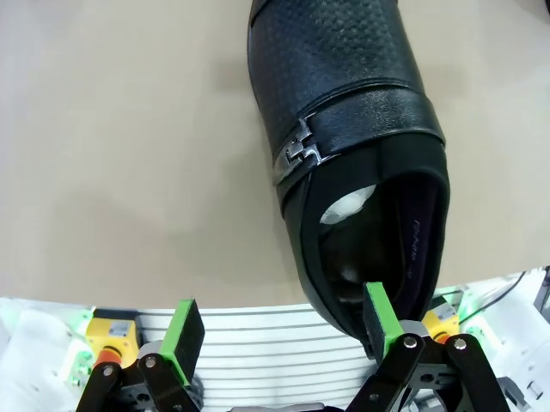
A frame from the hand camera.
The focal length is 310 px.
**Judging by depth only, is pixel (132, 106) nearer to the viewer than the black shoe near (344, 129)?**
no

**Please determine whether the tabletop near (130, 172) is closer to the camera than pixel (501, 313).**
yes

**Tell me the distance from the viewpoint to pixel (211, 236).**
Estimated at 22.3cm.

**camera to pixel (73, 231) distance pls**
That's 21.1cm.

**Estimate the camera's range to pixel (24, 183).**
I'd estimate 19.1cm.

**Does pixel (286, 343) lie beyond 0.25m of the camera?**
yes

